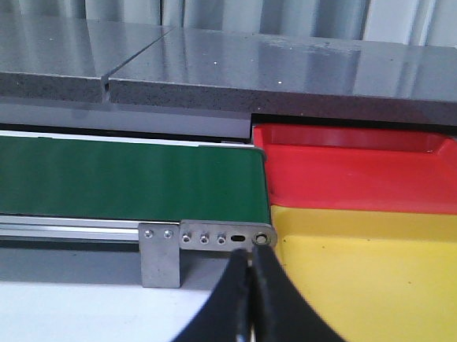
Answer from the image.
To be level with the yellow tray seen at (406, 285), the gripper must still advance 21 cm.
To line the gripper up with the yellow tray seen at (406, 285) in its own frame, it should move 14 cm right and 16 cm down.
